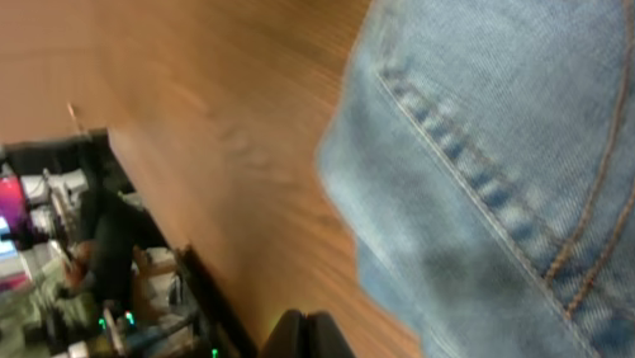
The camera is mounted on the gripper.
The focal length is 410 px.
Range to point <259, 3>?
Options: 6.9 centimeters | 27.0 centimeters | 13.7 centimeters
27.0 centimeters

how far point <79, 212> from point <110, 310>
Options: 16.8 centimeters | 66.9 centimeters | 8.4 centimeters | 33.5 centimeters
66.9 centimeters

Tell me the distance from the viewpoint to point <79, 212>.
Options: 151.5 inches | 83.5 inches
83.5 inches

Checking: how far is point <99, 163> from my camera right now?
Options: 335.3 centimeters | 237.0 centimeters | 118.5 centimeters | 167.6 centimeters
335.3 centimeters

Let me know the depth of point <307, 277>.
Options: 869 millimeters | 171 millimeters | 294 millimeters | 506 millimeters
294 millimeters

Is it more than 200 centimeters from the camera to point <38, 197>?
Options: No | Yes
Yes

